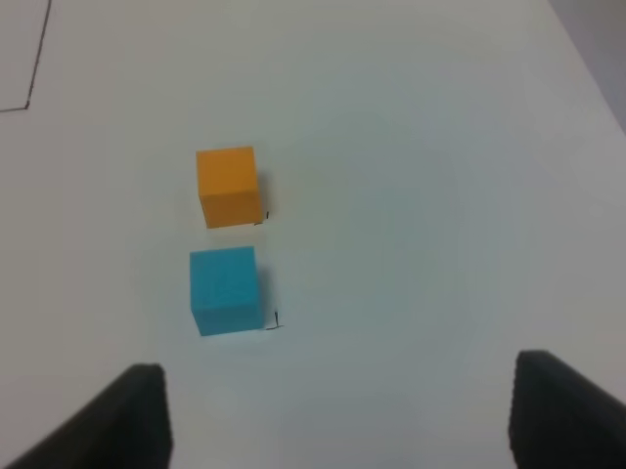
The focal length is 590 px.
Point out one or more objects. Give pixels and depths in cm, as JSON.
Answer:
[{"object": "orange cube", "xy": [226, 185], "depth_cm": 40.4}]

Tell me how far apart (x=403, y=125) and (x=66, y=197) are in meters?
0.270

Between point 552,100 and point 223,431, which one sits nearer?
point 223,431

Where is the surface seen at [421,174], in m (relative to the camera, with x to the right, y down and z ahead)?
(0.082, -0.047, 0.462)

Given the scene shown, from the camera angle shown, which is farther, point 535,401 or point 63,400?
point 63,400

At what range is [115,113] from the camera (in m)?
0.498

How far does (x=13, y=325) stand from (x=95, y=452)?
34.3cm

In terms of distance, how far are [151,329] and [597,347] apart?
0.935 ft

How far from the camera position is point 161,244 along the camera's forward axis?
0.425m

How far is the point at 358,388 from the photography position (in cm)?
36.5

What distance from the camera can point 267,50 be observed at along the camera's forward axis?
0.544 m

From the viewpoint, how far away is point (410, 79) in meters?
0.523

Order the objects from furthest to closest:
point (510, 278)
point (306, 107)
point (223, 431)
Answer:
point (306, 107), point (510, 278), point (223, 431)

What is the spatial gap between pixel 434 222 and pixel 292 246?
10.6 centimetres

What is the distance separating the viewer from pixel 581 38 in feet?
1.819

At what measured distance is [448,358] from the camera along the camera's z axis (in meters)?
0.376

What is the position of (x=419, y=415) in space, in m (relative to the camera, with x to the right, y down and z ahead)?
(0.062, 0.107, 0.356)

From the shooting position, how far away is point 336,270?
0.413m
